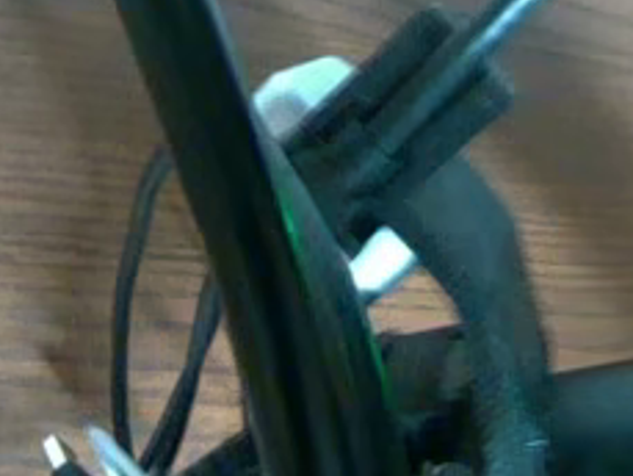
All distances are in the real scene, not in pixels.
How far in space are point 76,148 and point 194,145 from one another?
0.289 m

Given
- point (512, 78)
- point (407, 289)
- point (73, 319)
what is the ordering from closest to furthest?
point (73, 319)
point (407, 289)
point (512, 78)

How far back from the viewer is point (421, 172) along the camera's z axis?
0.471 feet

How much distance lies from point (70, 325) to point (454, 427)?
0.206m

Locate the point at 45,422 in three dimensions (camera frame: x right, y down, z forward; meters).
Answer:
(-0.093, 0.063, 0.321)

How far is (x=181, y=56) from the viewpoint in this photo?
0.064 meters

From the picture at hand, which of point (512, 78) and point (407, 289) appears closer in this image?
point (407, 289)

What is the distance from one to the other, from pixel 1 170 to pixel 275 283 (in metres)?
0.286

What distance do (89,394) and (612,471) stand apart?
8.78 inches

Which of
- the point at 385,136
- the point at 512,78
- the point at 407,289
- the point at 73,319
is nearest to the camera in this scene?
the point at 385,136

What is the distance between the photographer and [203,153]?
6.5 cm

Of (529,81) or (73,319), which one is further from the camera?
(529,81)

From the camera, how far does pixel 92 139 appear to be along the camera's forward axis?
0.344m

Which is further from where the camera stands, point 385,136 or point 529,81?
point 529,81

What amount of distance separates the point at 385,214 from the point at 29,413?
0.708ft

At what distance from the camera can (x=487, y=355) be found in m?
0.150

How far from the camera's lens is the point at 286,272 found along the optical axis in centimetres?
6.5

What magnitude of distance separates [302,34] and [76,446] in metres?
0.191

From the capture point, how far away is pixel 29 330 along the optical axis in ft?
1.061

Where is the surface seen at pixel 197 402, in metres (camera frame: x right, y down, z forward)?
(-0.044, 0.061, 0.343)

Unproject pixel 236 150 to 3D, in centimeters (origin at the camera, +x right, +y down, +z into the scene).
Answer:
(-0.6, -0.6, 6.5)

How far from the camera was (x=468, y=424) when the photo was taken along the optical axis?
15.4cm

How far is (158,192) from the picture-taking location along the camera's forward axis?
352 millimetres
